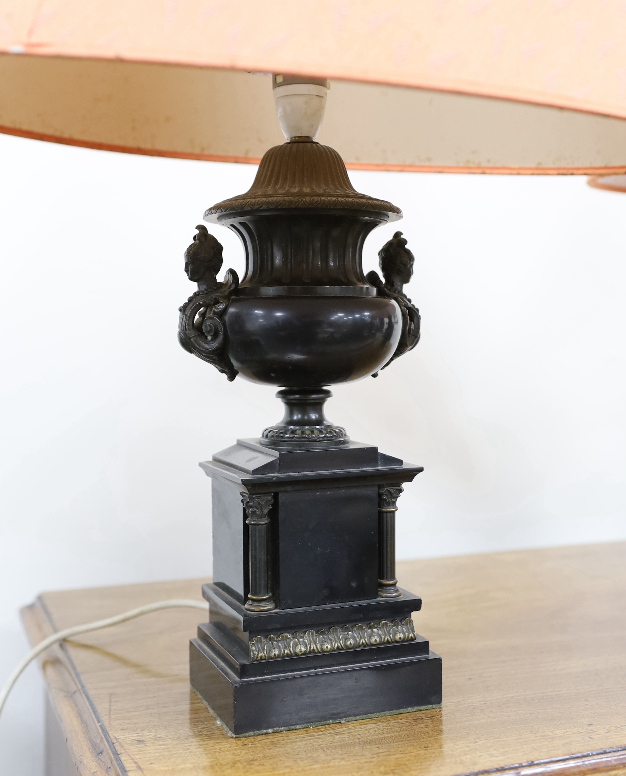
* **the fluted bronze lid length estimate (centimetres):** 12.7
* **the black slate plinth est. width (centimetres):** 13.7
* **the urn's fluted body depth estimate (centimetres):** 81.8
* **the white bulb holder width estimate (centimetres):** 3.6
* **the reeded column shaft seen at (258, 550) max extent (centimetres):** 7.5
